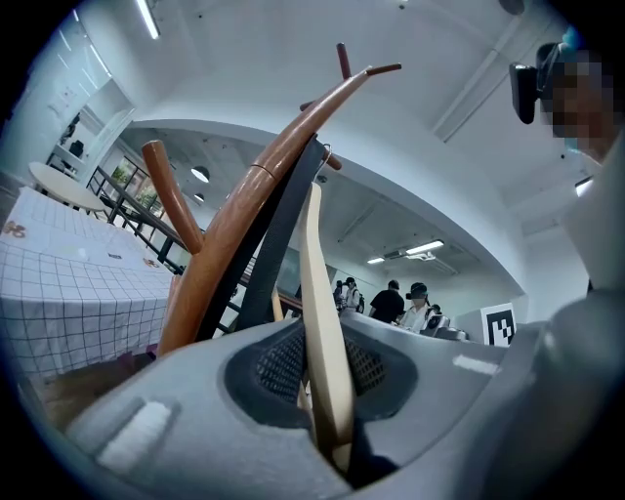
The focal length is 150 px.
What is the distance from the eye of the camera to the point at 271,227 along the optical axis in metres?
0.126

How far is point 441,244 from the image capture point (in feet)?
8.476

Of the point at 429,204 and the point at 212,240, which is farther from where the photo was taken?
the point at 429,204

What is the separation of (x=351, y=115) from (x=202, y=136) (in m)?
3.713

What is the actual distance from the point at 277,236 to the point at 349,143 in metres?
1.488

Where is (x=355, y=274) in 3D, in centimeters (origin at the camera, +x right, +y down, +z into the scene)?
(138.5, 88.8, 474.5)

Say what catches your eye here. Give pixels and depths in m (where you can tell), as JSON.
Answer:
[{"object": "hanger", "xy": [320, 294]}, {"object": "dark strap", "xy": [278, 244], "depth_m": 0.137}]

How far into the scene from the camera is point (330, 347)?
79 mm

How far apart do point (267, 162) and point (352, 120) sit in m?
1.815

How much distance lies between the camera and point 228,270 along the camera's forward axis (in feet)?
0.399

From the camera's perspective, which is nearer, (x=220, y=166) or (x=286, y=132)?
(x=286, y=132)

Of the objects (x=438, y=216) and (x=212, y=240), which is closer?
(x=212, y=240)

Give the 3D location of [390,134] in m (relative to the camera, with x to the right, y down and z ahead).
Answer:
(0.843, -1.270, 1.290)

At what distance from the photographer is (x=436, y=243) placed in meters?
2.683

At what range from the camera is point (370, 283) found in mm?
4729

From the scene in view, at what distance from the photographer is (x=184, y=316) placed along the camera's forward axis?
0.091 m

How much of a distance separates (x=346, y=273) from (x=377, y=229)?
177.9 cm

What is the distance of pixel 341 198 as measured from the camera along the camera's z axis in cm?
340.5
